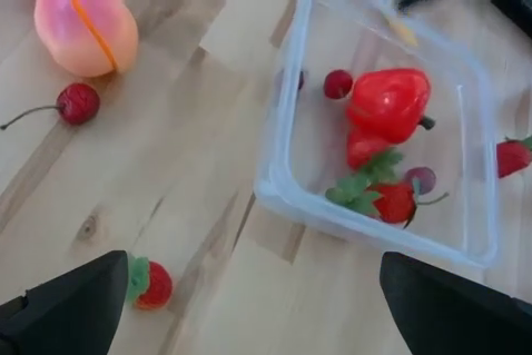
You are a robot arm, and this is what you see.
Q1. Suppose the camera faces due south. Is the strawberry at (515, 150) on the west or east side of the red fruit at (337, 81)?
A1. west

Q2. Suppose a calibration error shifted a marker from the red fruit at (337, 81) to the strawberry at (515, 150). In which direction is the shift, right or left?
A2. right

